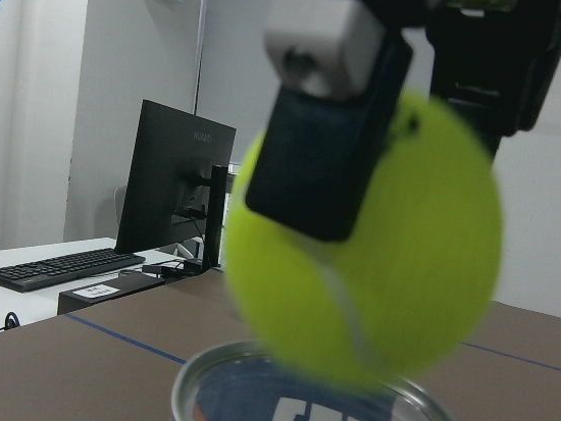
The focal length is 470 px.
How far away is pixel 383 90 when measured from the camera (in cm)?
8.5

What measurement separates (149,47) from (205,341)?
217.6cm

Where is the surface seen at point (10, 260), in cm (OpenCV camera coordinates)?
(-71.5, 13.3, 123.4)

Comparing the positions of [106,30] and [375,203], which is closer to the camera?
[375,203]

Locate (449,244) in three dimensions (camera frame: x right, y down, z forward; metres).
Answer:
(0.036, 0.007, 0.101)

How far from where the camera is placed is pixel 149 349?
615 millimetres

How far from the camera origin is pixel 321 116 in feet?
0.289

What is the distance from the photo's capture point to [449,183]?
0.101 meters

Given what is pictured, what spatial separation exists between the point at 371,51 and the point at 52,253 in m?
1.464

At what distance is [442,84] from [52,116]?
7.552ft

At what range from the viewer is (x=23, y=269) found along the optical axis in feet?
3.684

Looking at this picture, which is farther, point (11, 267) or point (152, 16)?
point (152, 16)

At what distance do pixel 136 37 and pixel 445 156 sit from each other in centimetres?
255.0

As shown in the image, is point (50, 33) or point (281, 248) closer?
point (281, 248)

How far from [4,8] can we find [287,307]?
253.5 cm

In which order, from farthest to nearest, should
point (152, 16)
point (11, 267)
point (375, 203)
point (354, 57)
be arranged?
1. point (152, 16)
2. point (11, 267)
3. point (375, 203)
4. point (354, 57)

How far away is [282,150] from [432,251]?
3.9 centimetres

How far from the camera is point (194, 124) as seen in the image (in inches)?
44.46

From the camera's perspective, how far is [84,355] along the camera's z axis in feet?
1.865

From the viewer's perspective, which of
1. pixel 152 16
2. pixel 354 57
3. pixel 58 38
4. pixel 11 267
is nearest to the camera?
pixel 354 57

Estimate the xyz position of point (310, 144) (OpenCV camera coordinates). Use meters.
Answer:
(0.006, -0.013, 0.090)

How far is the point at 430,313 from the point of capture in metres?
0.102

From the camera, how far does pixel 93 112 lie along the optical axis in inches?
87.00
